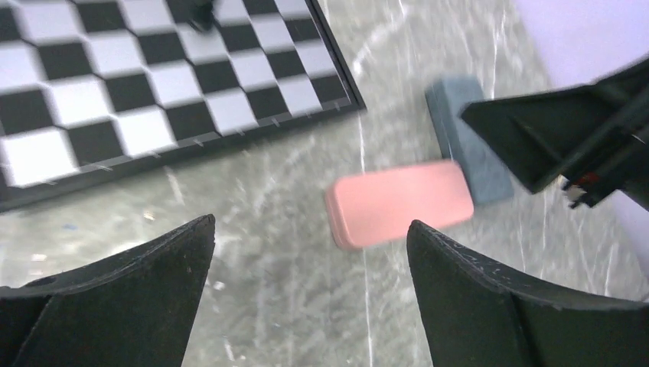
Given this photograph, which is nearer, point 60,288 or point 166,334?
point 60,288

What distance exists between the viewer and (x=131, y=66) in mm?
273

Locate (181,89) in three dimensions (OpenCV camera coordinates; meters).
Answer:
(-0.123, -0.084, 0.284)

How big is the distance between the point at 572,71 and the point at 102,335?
0.704 metres

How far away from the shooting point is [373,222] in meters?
0.312

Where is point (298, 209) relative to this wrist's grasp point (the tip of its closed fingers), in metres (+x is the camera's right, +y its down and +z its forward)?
(-0.019, 0.006, 0.170)

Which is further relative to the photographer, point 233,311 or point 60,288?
point 233,311

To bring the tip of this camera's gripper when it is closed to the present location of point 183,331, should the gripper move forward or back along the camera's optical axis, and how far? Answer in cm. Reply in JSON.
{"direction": "back", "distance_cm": 3.2}

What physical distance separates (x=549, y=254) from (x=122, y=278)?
0.506 meters

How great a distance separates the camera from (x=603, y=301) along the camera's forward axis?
0.203 ft

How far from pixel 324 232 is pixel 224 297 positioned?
108 mm

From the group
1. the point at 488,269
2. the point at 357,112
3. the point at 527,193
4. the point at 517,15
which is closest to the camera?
the point at 488,269

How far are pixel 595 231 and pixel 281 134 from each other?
491mm

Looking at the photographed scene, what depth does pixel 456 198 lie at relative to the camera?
0.357 m

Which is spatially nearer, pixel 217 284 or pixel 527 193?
pixel 217 284

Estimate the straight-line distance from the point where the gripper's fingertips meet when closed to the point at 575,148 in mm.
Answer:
151

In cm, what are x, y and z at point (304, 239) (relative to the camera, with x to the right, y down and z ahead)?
(-1.8, 5.1, 31.4)

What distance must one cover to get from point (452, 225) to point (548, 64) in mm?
397

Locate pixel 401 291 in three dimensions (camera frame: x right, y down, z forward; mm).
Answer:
(80, 109, 340)

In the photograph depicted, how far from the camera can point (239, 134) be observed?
295mm

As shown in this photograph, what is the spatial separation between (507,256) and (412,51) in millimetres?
290

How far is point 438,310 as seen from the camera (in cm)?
10.9

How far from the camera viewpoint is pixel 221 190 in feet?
0.973

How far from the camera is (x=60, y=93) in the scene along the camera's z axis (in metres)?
0.248

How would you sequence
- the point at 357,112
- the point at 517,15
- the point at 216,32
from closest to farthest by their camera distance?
the point at 216,32 → the point at 357,112 → the point at 517,15

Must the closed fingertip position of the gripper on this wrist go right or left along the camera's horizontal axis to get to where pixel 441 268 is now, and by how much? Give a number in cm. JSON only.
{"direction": "right", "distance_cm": 4.4}

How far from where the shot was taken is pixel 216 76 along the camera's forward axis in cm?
30.0
